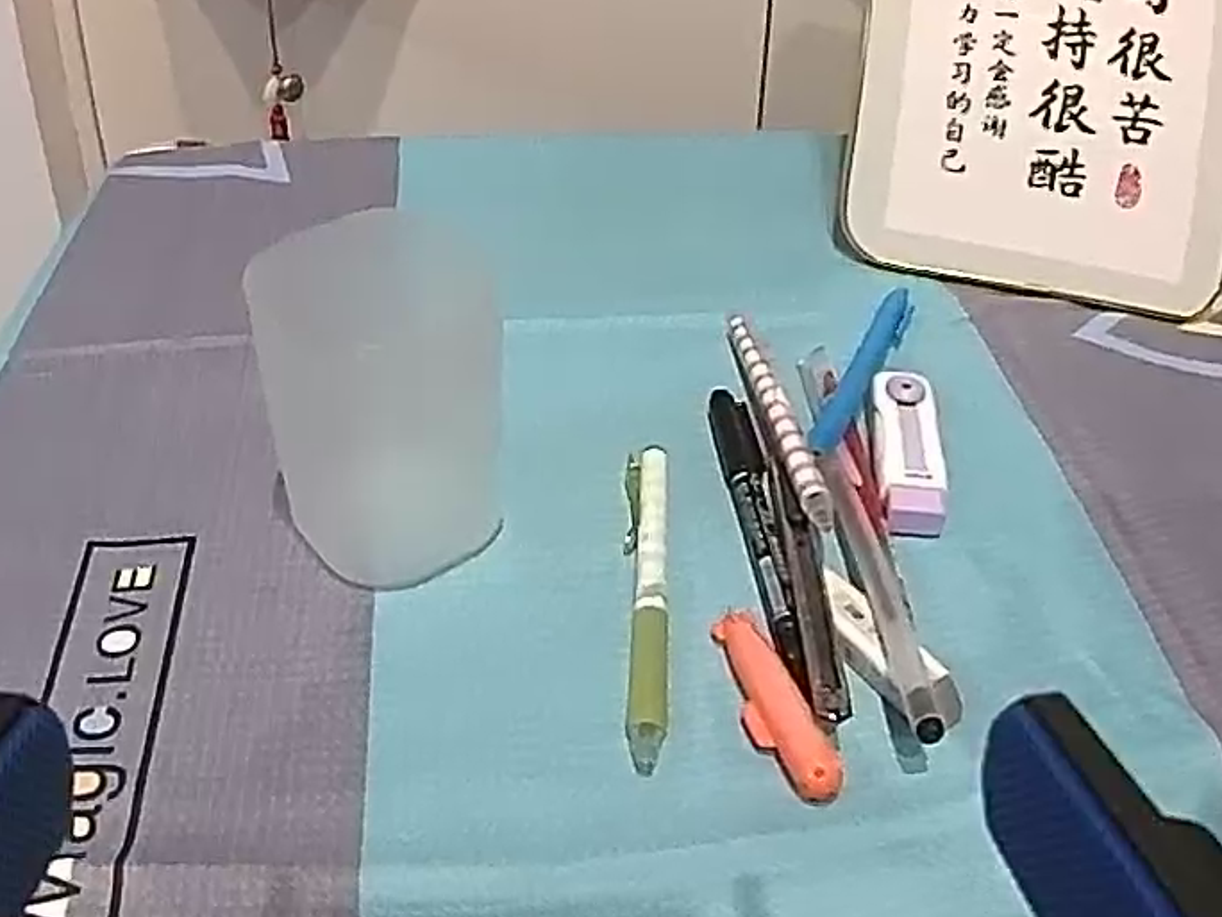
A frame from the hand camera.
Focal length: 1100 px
<question>Test: the frosted cup at pixel [383, 462] width greater than 0.043 m? Answer yes or no.</question>
<answer>yes</answer>
<question>How long do you think the frosted cup at pixel [383, 462] is? Round it. Use a full sentence.</question>
<answer>The longest visible dimension of the frosted cup at pixel [383, 462] is 0.12 m.</answer>
<question>how far the blue pen at pixel [879, 342] from the orange marker at pixel [781, 721]
Round it. Use a full sentence.</question>
<answer>distance from the blue pen at pixel [879, 342] to the orange marker at pixel [781, 721] is roughly 0.19 m</answer>
<question>Which of these two is further from the camera: the green pen at pixel [651, 462], the frosted cup at pixel [383, 462]? Use a full sentence.</question>
<answer>Of the two, the green pen at pixel [651, 462] and the frosted cup at pixel [383, 462], the farther is the green pen.</answer>
